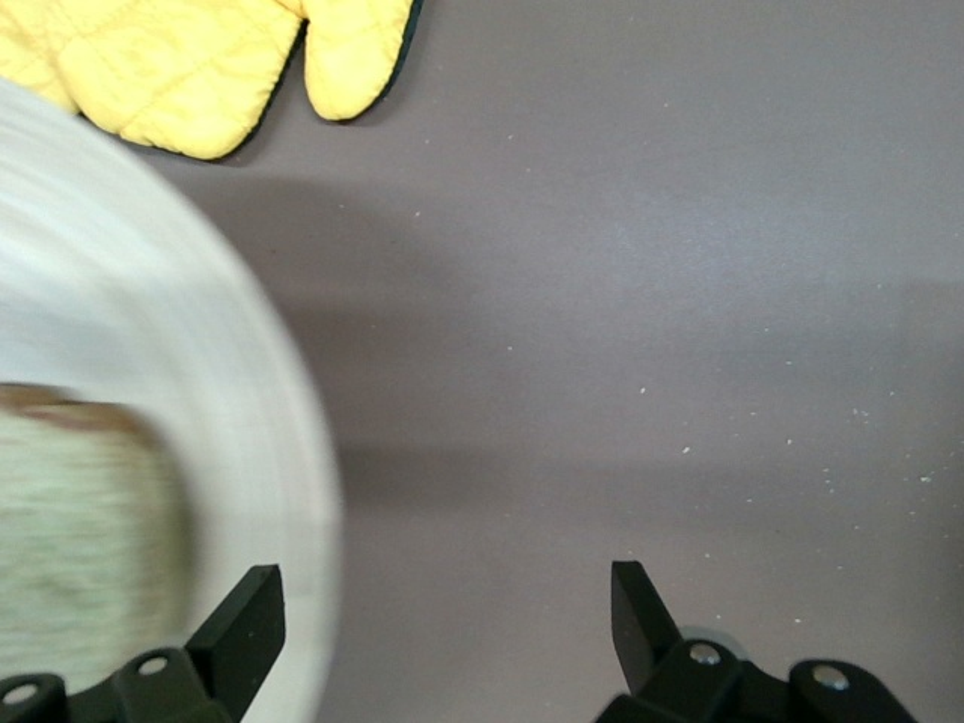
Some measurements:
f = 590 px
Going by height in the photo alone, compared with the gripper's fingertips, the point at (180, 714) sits lower.
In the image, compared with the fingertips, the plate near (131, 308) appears higher.
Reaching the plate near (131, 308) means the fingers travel 130 mm left, 74 mm up and 78 mm forward.
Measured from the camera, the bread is 211 mm away.
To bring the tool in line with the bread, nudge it left.
